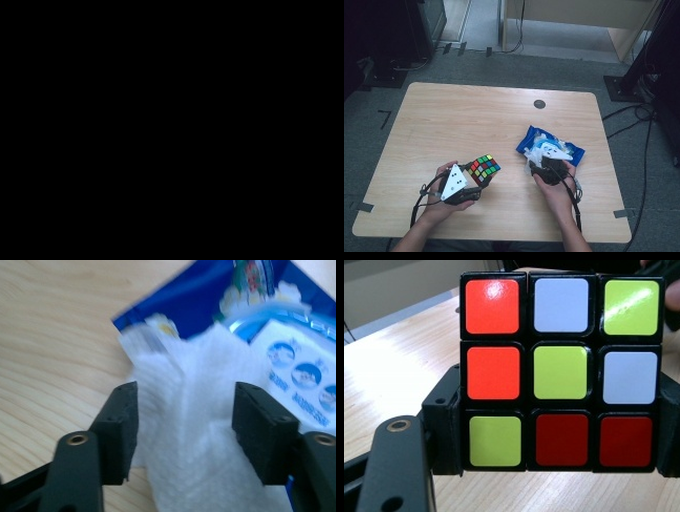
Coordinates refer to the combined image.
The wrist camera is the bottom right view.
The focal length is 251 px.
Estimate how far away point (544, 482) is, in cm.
17.6
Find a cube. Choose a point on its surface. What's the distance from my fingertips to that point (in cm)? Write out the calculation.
Where the fingertips would meet: pixel (545, 390), depth ≈ 11.4 cm
Cube: pixel (560, 371), depth ≈ 7.7 cm
Forward = object depth − fingertip depth = 7.7 − 11.4 = -3.7 cm
Right of the fingertips ≈ 0.2 cm
Down from the fingertips ≈ -0.8 cm
Distance = √(forward² + right² + down²) = √((-3.7)² + 0.2² + (-0.8)²) = 3.8 cm
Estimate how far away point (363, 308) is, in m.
1.40
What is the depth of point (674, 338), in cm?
29.6
